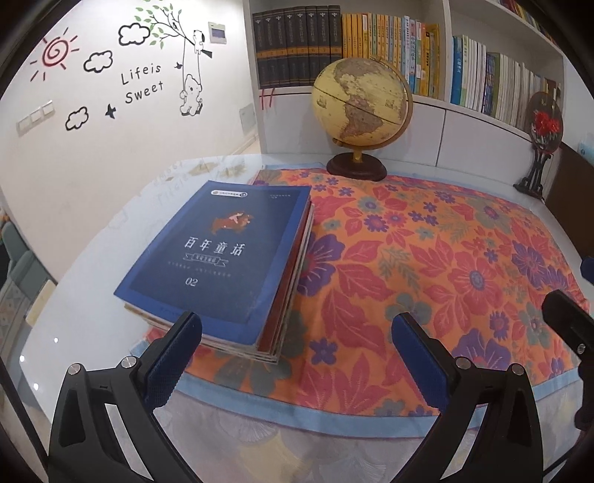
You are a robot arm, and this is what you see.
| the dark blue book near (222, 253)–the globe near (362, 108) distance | 316 mm |
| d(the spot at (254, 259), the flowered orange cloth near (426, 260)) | 224 mm |
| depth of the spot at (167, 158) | 1531 mm |
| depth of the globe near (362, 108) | 318 mm |
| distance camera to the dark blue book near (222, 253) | 222 mm |
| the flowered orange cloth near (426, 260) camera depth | 272 mm |
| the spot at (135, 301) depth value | 175 mm |
